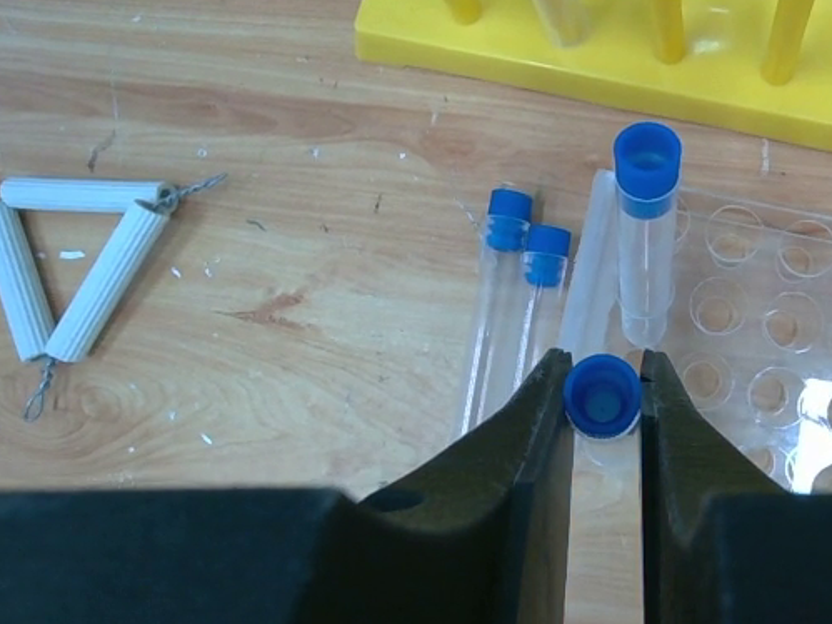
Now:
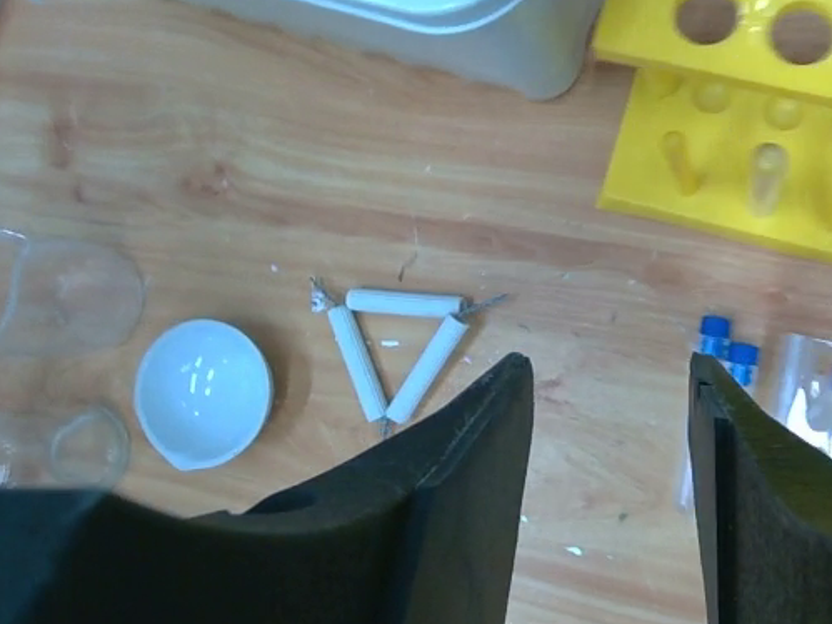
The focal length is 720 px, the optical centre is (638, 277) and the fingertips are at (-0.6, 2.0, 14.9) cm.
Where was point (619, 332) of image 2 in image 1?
[385, 225]
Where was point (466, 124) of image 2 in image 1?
out of view
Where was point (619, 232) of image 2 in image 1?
[387, 90]
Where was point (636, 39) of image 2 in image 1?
out of view
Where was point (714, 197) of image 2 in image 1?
[506, 26]
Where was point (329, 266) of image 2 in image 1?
out of view
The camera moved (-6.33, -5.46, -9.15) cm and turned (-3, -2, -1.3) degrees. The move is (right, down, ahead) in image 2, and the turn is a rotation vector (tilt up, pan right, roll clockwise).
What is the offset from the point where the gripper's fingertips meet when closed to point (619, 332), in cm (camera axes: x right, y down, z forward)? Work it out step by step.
In image 1: (385, 225)
Lens distortion: small
With the camera's turn undone = (385, 225) rotated by (3, 2, 1.3) degrees = (413, 182)
Parallax in x = 413 - 619 = -206 px
Pixels from centre = 413 - 638 = -225 px
Depth = (focal length * move right - pixels from centre * move ahead) / parallax = (720 * (-6.33) - (-225) * (-9.15)) / (-206) = (-4557.6 - 2058.75) / (-206) = -6616.35 / (-206) = 32.1 cm
Right of the camera = (x - centre x) * depth / focal length = (619 - 638) * 32.1 / 720 = -0.8 cm
Down from the camera = (y - centre y) * depth / focal length = (332 - 277) * 32.1 / 720 = 2.5 cm
Offset = (right, down, depth) - fingertips = (-0.8, 2.5, 32.1) - (-0.6, 2.0, 14.9) = (-0.2, 0.5, 17.2) cm
Between the fingers? no
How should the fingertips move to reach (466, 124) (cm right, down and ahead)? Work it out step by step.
In image 1: out of view, so can't triangulate
Depth by eye ~ 33.7 cm
Right of the camera = (x - centre x) * depth / focal length = (466 - 638) * 33.7 / 720 = -8.1 cm
Down from the camera = (y - centre y) * depth / focal length = (124 - 277) * 33.7 / 720 = -7.2 cm
Offset = (right, down, depth) - fingertips = (-8.1, -7.2, 33.7) - (-0.6, 2.0, 14.9) = (-7.5, -9.2, 18.8) cm
Between the fingers? no
